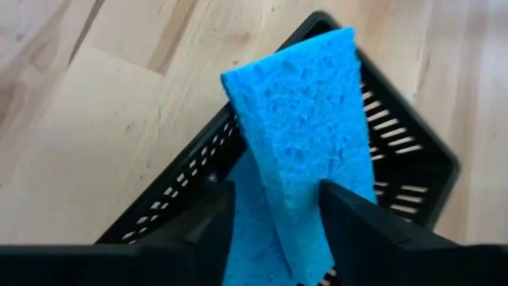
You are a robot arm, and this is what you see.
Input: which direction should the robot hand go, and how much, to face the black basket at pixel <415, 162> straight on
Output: To aim the arm at the black basket at pixel <415, 162>, jog it 7.1 centimeters right and 0.3 centimeters up.
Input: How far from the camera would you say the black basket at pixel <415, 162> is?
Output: In camera coordinates, the black basket at pixel <415, 162> has a depth of 12.9 centimeters.
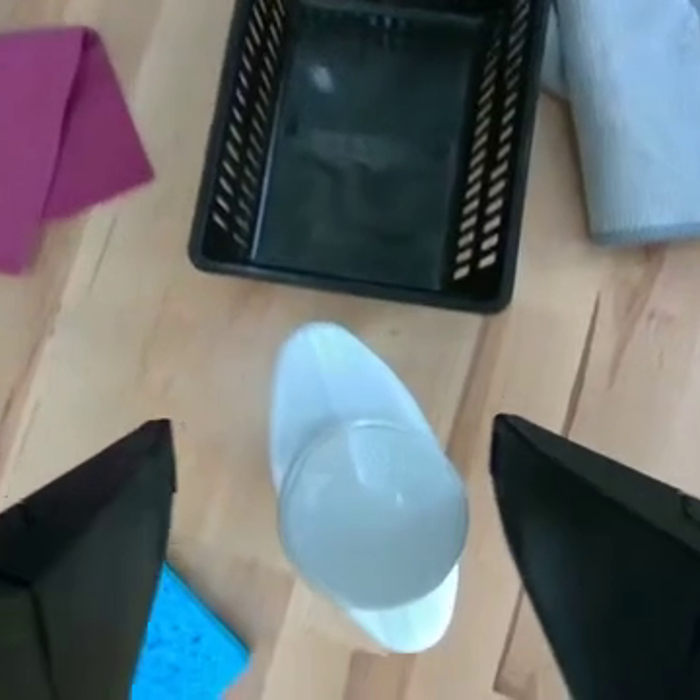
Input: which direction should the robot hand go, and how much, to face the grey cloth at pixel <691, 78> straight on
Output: To aim the arm at the grey cloth at pixel <691, 78>, jog it 15.1 centimeters right and 6.8 centimeters up.
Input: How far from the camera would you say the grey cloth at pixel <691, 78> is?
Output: In camera coordinates, the grey cloth at pixel <691, 78> has a depth of 25.0 centimeters.
